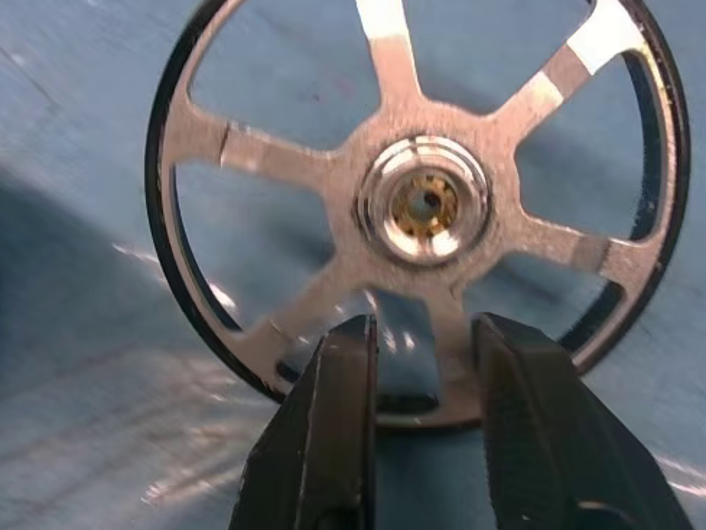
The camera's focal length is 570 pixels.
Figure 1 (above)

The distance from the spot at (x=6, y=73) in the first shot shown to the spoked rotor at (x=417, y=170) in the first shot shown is thirteen centimetres.
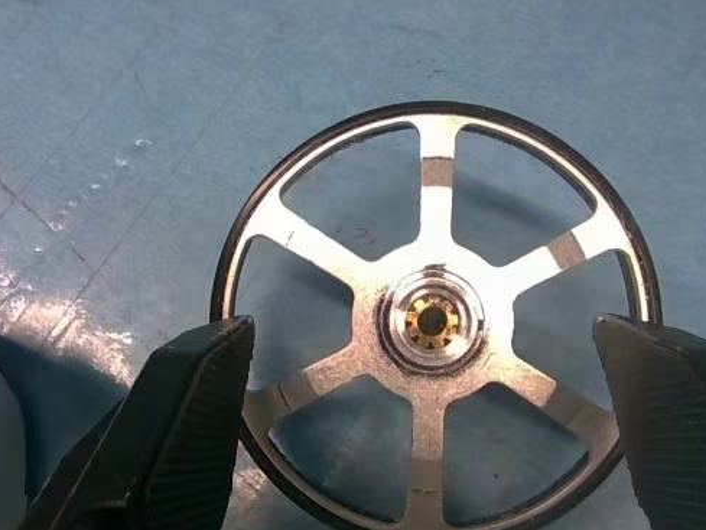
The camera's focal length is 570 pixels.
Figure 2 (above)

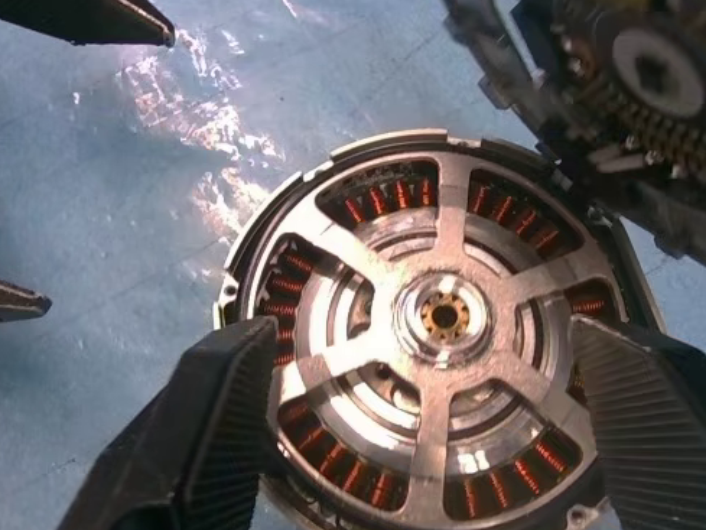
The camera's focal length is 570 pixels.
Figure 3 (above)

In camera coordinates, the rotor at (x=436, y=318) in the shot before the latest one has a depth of eleven centimetres.
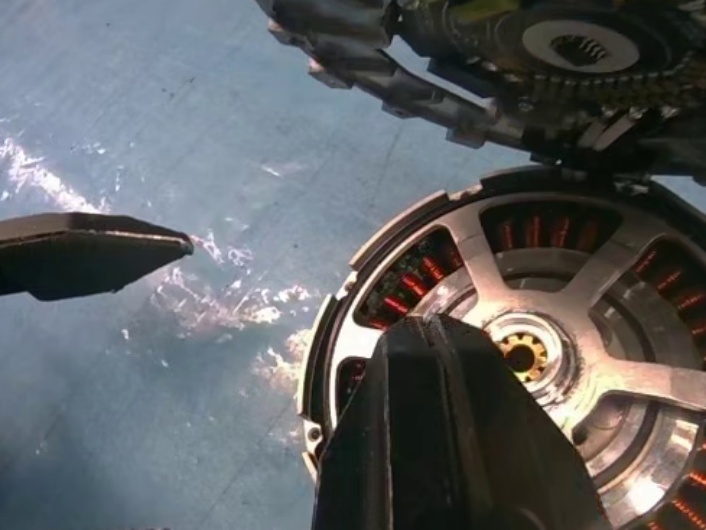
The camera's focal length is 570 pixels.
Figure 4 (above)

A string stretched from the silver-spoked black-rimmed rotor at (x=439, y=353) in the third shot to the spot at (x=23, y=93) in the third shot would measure seventeen centimetres.
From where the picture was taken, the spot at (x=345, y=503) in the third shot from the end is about twelve centimetres away.
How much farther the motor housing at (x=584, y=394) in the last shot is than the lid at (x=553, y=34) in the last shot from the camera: three centimetres.
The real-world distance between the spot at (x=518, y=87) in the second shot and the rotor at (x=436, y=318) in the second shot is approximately nine centimetres.
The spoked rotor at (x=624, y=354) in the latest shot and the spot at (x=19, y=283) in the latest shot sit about seventeen centimetres from each other.
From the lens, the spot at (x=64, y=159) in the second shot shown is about sixteen centimetres away.
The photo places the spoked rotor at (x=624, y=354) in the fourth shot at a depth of eleven centimetres.
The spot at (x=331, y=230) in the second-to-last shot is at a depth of thirteen centimetres.
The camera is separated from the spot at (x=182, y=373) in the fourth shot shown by nineteen centimetres.
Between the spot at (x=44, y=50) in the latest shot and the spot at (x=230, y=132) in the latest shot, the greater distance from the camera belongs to the spot at (x=44, y=50) in the latest shot.
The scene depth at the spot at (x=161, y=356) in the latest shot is twenty centimetres.
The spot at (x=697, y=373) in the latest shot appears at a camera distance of ten centimetres.
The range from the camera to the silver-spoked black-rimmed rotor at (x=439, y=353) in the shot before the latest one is twelve centimetres.
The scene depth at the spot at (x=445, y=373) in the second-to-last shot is twelve centimetres.
